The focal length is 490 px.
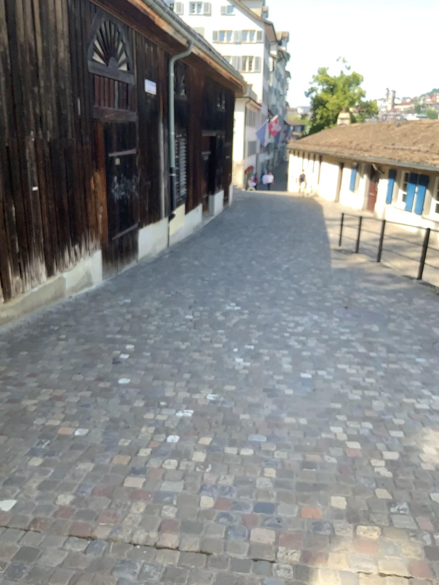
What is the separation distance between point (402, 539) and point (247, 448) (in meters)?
1.02

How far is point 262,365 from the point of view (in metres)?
4.46

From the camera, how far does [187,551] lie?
2.10m

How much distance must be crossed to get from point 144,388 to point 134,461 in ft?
3.57

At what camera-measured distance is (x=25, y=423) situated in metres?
3.23

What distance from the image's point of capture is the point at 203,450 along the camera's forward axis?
9.61 feet

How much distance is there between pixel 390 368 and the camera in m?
4.50

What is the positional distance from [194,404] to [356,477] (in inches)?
51.8

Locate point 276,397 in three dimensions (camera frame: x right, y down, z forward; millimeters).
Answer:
(427, 812, 3748)

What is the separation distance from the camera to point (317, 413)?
349 cm

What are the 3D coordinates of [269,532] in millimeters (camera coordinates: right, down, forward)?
(222, 1088, 2219)

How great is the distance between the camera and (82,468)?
2719 mm

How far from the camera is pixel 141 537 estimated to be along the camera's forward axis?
7.18 feet

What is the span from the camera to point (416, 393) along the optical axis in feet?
12.9

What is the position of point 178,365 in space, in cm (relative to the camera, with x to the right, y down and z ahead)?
(-37, 67, 439)

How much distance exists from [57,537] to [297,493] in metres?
1.16
